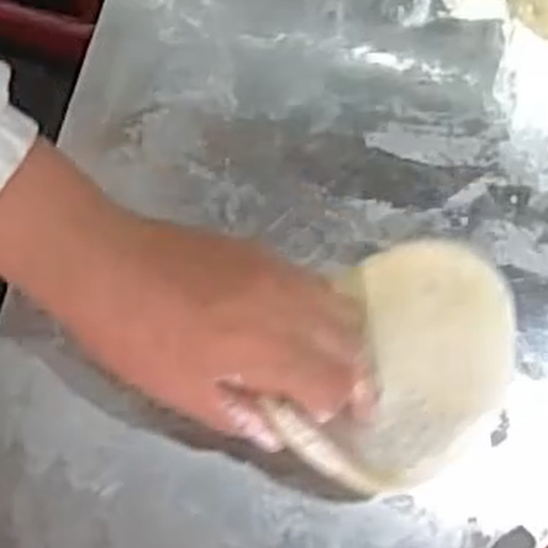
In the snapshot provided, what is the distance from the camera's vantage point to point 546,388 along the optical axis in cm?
53.4

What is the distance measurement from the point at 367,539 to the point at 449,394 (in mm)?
99

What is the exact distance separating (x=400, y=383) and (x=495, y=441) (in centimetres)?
9.4

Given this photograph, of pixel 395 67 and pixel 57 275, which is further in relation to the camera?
pixel 395 67

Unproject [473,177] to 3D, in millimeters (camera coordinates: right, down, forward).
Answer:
(114, -55, 558)

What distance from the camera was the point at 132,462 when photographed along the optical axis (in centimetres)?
53.1

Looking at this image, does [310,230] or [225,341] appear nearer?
[225,341]

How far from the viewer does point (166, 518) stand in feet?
1.723

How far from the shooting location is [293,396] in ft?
1.384

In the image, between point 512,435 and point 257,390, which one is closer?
point 257,390

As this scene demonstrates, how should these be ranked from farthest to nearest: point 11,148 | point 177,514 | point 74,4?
point 74,4 → point 177,514 → point 11,148

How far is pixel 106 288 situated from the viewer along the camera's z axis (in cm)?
41.0

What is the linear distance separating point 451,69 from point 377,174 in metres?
0.079

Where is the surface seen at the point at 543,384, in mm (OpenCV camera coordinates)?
(147, 60, 534)

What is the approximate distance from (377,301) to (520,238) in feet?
0.388

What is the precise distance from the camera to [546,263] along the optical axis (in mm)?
546

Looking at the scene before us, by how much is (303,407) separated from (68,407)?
0.163 m

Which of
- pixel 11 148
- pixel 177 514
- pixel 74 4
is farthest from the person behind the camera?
pixel 74 4

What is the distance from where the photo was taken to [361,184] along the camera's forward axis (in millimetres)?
562

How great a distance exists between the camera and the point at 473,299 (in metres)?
0.472

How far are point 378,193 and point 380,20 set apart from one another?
10.9 centimetres

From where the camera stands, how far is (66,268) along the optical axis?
1.339 feet

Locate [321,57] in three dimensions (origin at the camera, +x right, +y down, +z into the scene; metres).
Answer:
(0.028, -0.128, 0.582)
